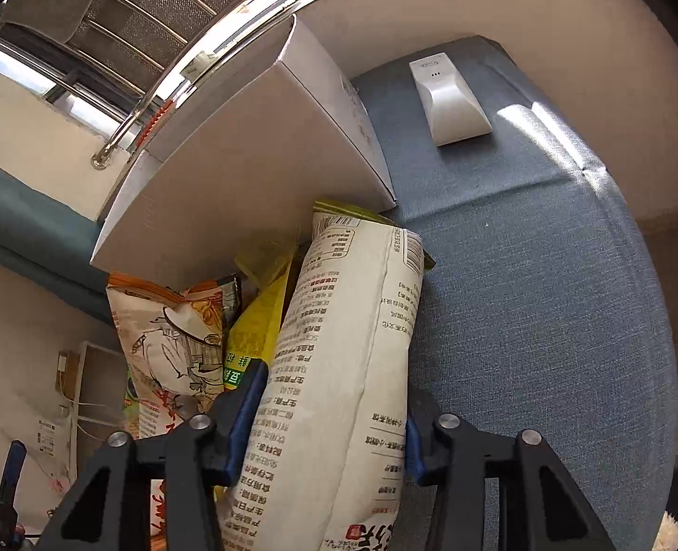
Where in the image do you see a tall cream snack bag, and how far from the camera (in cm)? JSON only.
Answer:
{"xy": [346, 368], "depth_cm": 8.4}

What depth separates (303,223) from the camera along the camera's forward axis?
0.20 meters

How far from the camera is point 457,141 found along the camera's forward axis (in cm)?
17.8

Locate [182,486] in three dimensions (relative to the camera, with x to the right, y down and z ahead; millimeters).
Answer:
(-35, 48, 46)

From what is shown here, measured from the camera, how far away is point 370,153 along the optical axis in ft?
0.57

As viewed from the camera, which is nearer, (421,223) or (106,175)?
(421,223)

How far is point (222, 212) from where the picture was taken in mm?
182

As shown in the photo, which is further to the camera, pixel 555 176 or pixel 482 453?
pixel 555 176

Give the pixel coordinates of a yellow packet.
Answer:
[257,325]

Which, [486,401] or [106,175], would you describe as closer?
[486,401]

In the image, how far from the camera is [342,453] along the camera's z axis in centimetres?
6.9

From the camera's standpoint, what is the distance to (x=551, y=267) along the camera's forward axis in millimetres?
119

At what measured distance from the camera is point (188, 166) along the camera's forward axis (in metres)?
0.14

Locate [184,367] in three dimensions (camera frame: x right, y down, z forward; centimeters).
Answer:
(-7.5, 4.4, 12.2)

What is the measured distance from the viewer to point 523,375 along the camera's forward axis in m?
0.11

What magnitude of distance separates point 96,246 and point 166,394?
23.9 cm

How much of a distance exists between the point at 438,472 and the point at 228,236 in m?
0.20

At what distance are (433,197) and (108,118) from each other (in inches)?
43.49

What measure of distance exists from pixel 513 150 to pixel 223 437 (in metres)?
0.21
